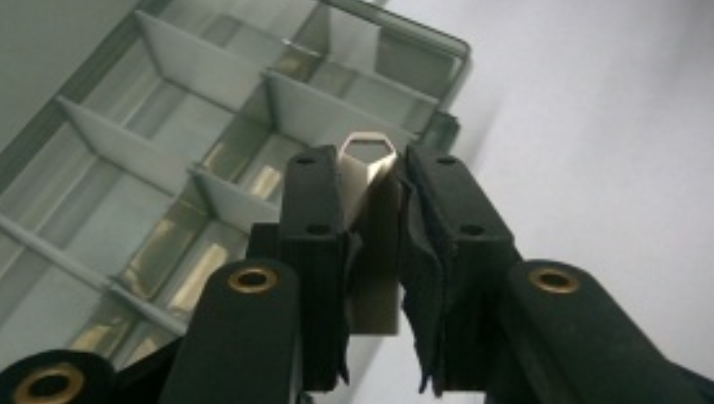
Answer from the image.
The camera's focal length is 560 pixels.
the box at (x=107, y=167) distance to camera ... 23.9 cm.
